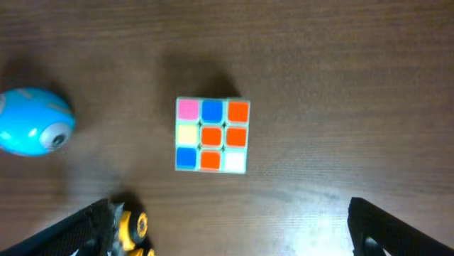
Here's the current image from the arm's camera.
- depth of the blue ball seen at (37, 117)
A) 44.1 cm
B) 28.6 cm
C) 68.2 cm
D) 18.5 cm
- D
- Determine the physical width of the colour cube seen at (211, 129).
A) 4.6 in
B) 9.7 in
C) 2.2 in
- C
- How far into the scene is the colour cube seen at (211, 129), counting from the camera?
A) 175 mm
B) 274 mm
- A
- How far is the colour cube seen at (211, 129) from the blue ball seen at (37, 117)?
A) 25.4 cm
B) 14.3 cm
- B
